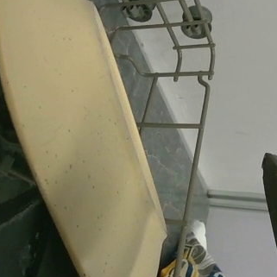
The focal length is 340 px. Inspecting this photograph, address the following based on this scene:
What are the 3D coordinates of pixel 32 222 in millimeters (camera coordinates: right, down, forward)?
(-26, 21, 91)

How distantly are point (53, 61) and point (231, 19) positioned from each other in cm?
29.1

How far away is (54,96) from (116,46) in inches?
9.51

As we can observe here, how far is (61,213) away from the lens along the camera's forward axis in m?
0.097

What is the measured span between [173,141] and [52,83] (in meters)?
0.385

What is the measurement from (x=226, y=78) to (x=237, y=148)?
0.534ft

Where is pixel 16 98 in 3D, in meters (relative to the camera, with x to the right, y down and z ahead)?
(-0.031, -0.010, 0.091)

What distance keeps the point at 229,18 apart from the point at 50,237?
0.318 m

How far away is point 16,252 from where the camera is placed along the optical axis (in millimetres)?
81

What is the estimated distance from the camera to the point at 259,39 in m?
0.358

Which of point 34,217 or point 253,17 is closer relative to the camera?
point 34,217

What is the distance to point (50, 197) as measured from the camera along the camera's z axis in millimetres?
94

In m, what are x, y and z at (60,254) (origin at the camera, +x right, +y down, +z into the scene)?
(-0.023, 0.035, 0.108)

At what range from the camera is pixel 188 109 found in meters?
0.500

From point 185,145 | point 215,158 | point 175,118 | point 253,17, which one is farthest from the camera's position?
point 215,158

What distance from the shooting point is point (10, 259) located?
79 mm

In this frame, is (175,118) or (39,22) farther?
(175,118)

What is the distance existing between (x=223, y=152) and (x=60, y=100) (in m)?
0.497

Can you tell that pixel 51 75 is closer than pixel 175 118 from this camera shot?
Yes

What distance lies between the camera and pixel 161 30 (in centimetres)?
39.1

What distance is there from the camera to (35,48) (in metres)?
0.102

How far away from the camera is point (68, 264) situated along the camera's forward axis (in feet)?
0.375

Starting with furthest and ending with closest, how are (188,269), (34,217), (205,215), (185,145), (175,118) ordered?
(205,215)
(185,145)
(175,118)
(188,269)
(34,217)
